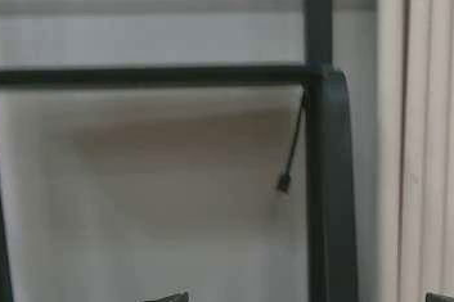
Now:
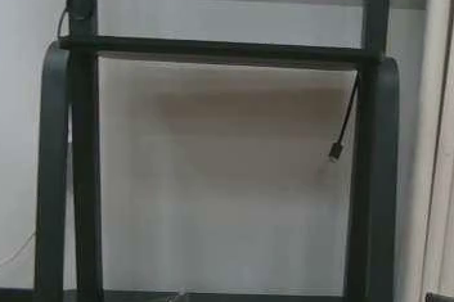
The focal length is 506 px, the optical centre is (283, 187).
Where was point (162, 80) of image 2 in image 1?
[75, 113]
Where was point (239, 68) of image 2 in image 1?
[165, 93]
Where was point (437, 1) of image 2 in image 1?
[388, 0]
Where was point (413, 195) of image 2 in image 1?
[379, 229]
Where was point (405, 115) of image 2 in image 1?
[363, 133]
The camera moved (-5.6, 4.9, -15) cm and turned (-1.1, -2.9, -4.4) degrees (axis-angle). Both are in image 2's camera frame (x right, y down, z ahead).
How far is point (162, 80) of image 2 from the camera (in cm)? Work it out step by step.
In image 1: (75, 113)
Lens distortion: small
With the camera's turn undone = (75, 113) rotated by (1.1, 2.9, 4.4) degrees = (110, 90)
Disparity in x = 110 - 162 = -52 px
Pixels from centre = 110 - 283 = -173 px
Depth = (focal length * move right - pixels from centre * move ahead) / disparity = (506 * (-5.6) - (-173) * (-15)) / (-52) = (-2833.6 - 2595) / (-52) = -5428.6 / (-52) = 104.4 cm
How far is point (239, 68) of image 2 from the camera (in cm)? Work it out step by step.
In image 1: (165, 93)
Lens distortion: small
With the camera's turn undone = (165, 93) rotated by (1.1, 2.9, 4.4) degrees = (199, 76)
Disparity in x = 199 - 239 = -40 px
Pixels from centre = 199 - 283 = -84 px
Depth = (focal length * move right - pixels from centre * move ahead) / disparity = (506 * (-5.6) - (-84) * (-15)) / (-40) = (-2833.6 - 1260) / (-40) = -4093.6 / (-40) = 102.3 cm
